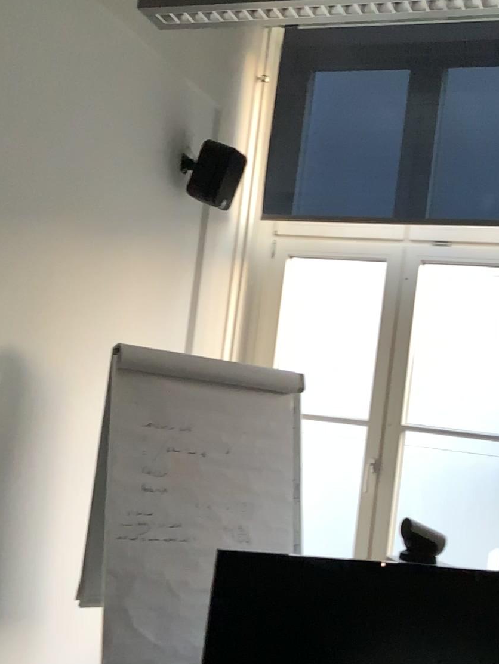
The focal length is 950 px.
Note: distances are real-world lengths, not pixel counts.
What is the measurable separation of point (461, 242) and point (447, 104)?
631 mm

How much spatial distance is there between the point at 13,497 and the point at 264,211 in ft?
6.34

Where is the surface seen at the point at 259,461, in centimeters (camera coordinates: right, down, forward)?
(3, 43, 316)

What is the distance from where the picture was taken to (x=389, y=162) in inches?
166

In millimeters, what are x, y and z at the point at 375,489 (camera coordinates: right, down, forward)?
(555, 690, 4141)

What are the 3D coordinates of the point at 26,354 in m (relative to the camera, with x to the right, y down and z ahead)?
(-0.67, 0.07, 2.90)

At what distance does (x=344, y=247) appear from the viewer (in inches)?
167

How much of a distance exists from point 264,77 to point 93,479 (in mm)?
2032

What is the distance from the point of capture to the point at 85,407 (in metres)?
3.18

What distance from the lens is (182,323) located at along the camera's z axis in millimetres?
3778

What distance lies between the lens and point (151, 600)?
2877 mm

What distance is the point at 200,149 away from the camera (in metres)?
3.73

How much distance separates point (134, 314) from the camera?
344 cm

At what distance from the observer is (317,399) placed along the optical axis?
4.38m

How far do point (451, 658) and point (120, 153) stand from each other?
6.44 ft

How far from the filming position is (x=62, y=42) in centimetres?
294
